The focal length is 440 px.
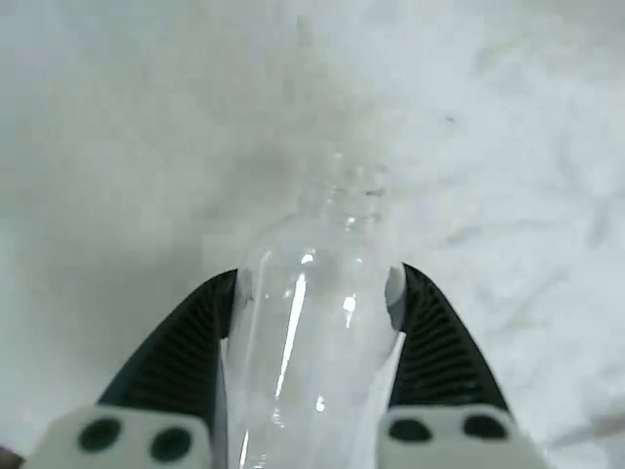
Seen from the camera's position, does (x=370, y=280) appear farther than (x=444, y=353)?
Yes

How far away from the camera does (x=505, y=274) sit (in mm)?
137

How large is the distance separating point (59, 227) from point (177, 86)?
61mm

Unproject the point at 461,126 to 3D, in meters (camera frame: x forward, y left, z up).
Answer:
(0.124, -0.039, 0.031)

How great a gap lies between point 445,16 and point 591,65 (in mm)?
41

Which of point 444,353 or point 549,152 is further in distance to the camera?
point 549,152

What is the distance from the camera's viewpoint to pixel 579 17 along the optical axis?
114mm

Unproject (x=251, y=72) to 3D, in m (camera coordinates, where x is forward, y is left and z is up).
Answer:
(0.124, 0.020, 0.045)

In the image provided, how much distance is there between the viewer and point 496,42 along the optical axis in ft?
0.38

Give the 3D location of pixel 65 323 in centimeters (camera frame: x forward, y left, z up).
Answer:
(15.2, 8.8, -3.1)

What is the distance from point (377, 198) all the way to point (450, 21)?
5.1 cm

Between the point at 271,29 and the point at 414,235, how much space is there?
0.07m

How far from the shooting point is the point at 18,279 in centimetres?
14.8

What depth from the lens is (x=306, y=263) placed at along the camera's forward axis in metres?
0.14

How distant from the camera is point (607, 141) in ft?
0.40

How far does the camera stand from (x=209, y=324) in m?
0.11

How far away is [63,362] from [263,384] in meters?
0.07

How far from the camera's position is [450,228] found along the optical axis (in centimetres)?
13.4

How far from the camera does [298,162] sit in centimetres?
13.1

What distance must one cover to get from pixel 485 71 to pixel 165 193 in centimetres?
9.9
